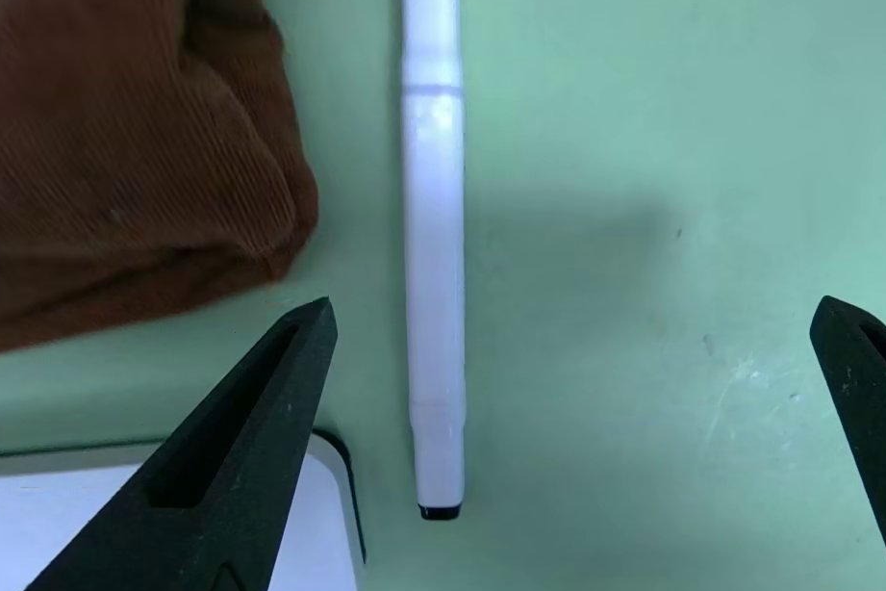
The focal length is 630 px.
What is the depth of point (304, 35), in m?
0.160
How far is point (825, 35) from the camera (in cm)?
15.8
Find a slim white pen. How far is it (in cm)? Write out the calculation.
Pixel: (424, 217)
Opposite edges: (405, 257), (462, 256)
Span in the image = sqrt((462 - 405)^2 + (257 - 256)^2) = 57 px
Actual span ≈ 1.5 cm
Depth = focal length * actual span / span in the image = 630 * 1.5 / 57 = 16.6 cm
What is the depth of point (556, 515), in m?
0.190
